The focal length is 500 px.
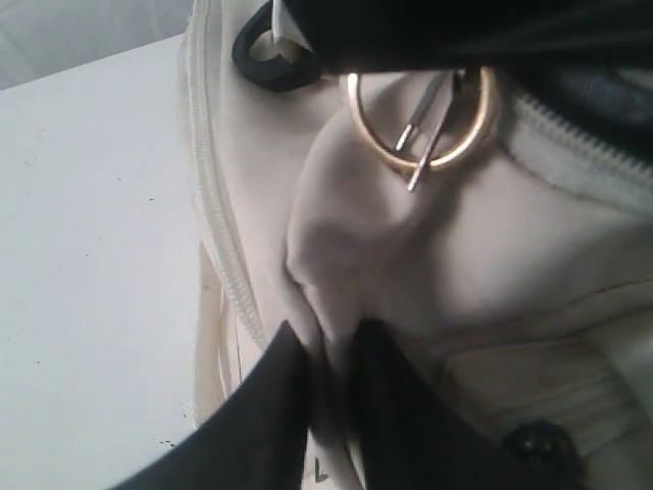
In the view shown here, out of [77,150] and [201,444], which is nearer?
[201,444]

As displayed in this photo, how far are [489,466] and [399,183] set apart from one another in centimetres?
5.9

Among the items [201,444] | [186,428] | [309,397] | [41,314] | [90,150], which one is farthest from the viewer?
[90,150]

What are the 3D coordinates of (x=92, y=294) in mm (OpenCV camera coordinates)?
(-164, 51, 358)

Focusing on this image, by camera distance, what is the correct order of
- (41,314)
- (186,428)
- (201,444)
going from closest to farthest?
(201,444) → (186,428) → (41,314)

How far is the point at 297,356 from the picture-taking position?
97 millimetres

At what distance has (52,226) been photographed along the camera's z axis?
1.353 ft

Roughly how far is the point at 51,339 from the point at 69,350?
0.02m

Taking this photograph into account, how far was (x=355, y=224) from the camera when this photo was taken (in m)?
0.11

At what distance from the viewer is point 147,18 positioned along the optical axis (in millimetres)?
617

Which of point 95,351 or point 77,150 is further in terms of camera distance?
point 77,150

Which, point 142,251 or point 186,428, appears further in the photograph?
point 142,251

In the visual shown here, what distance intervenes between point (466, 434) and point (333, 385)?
1.38 inches

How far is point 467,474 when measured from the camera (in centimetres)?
6.2

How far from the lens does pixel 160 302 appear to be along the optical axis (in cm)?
34.1

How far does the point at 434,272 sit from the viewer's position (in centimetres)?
11.2

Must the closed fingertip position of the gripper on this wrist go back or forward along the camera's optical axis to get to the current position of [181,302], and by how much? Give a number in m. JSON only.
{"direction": "forward", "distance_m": 0.218}

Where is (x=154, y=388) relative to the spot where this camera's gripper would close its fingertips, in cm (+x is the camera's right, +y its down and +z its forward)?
(-10.4, 6.7, 18.3)

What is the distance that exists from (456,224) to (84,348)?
0.30 metres

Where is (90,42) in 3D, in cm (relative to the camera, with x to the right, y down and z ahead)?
(-28.7, -22.0, 62.0)

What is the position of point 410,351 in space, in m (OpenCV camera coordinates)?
(0.020, 0.030, 0.117)

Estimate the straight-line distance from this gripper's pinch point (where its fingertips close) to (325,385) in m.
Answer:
0.02

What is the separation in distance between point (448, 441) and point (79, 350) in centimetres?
32.0

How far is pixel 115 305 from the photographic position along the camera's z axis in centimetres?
34.7

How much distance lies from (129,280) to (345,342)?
0.965 feet

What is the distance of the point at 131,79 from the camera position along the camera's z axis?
1.799ft

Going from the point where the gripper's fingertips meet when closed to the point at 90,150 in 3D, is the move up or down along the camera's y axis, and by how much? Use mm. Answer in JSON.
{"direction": "up", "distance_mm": 99}
